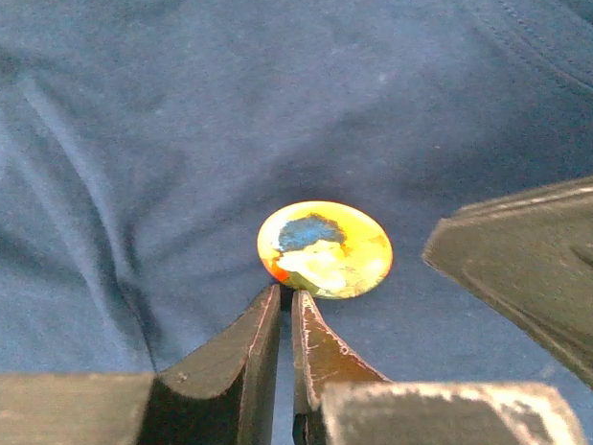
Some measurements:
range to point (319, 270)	137mm
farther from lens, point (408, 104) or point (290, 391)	Point (290, 391)
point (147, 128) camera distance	137mm
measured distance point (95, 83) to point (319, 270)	94mm
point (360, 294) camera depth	142mm
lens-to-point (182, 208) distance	144mm
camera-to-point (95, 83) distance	134mm
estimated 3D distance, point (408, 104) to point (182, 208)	83mm
